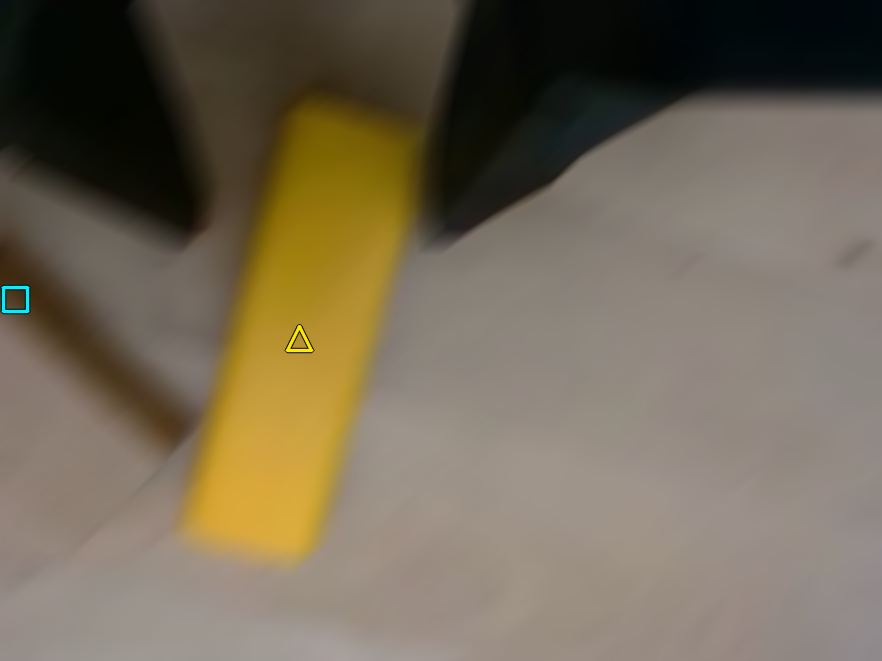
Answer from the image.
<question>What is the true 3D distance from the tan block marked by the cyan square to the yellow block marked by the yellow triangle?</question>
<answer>From the tan block marked by the cyan square to the yellow block marked by the yellow triangle it is 0.04 m.</answer>
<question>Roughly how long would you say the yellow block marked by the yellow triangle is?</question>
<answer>The object referred to as the yellow block marked by the yellow triangle is roughly 0.07 m long.</answer>
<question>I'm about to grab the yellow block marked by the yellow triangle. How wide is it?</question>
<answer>Side to side, the width of the yellow block marked by the yellow triangle is about 0.02 m.</answer>
